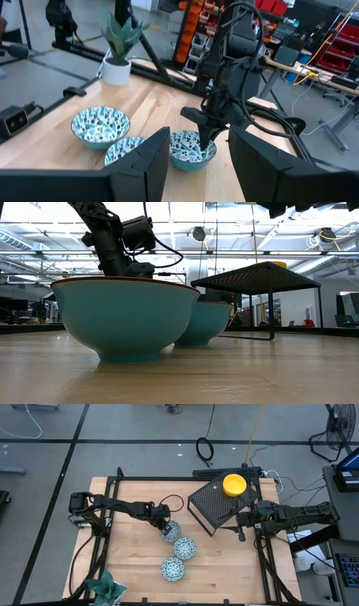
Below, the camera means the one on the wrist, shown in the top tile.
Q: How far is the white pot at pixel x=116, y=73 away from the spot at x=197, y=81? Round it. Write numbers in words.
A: Thirty-one centimetres.
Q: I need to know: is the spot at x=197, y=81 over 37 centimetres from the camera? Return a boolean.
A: True
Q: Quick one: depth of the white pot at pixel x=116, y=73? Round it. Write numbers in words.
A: Sixty-three centimetres.
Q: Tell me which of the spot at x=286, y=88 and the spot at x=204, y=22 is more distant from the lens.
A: The spot at x=286, y=88.
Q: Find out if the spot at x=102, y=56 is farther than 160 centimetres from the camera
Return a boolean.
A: False
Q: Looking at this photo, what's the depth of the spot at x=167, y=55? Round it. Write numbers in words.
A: Three hundred eleven centimetres.
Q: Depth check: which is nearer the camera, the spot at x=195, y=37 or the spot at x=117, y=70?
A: The spot at x=117, y=70.
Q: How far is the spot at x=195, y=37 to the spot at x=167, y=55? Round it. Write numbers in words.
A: Sixty-eight centimetres.
